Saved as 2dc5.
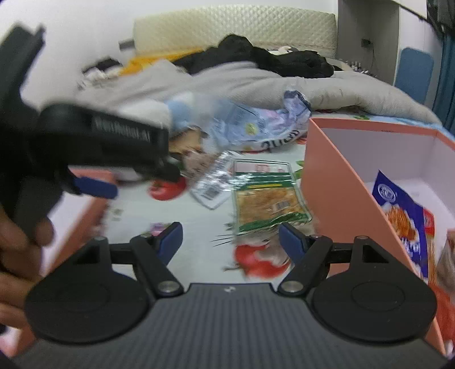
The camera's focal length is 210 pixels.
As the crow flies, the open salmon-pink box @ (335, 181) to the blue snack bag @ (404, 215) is 0.11 metres.
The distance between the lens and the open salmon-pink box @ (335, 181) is 0.19 metres.
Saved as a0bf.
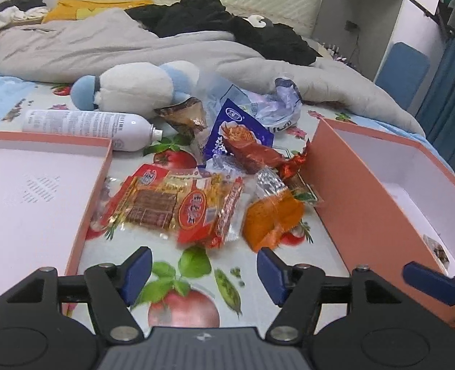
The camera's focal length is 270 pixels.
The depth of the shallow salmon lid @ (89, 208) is 0.28 metres.
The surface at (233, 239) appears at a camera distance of 0.30 metres.
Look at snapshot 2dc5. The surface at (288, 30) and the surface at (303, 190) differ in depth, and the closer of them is the surface at (303, 190).
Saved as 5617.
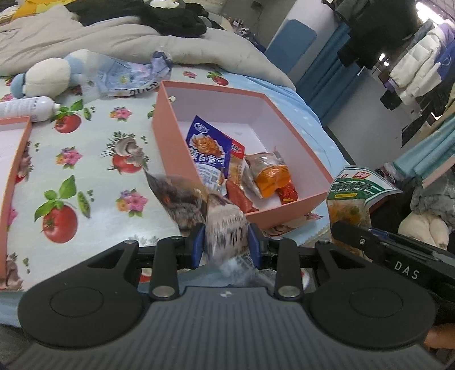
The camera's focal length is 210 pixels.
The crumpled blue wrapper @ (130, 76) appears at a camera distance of 0.53 metres.
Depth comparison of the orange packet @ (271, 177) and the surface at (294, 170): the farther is the surface at (294, 170).
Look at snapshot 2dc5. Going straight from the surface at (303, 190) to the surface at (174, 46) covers 1.79 metres.
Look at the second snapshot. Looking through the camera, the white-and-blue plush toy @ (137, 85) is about 0.39 metres away.
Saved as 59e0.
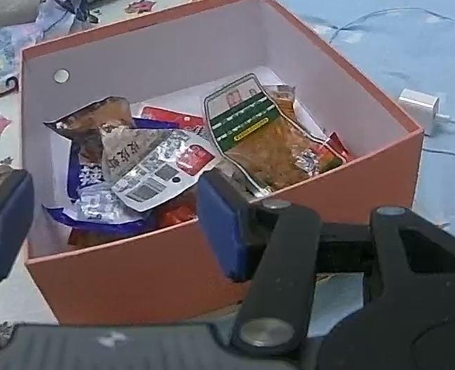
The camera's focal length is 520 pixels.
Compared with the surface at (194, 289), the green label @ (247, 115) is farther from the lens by 0.12 metres.
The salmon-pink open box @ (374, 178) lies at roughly 0.38 metres from the camera.
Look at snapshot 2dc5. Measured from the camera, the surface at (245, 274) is 0.21 metres away.
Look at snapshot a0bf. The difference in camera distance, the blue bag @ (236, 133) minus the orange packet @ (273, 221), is 0.11 metres.
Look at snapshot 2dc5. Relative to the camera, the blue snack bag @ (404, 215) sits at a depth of 0.19 metres.
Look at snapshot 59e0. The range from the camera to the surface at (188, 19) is 0.61 metres.
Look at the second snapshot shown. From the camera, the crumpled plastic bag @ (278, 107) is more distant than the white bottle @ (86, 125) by 0.21 metres.
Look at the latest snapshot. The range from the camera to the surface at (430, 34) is 0.69 metres.
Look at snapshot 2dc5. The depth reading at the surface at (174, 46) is 1.54 metres.
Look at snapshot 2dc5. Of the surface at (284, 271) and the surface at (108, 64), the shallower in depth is the surface at (284, 271).
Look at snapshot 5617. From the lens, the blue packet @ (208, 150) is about 0.44 metres away.
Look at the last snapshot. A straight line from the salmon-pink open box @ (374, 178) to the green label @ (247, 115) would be 0.17 metres long.
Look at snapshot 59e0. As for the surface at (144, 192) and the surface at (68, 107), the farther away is the surface at (68, 107).
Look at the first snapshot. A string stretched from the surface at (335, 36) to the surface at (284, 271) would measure 2.04 metres.
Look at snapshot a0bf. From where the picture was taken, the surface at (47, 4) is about 1.32 metres away.
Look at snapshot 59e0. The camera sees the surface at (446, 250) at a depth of 0.09 metres.
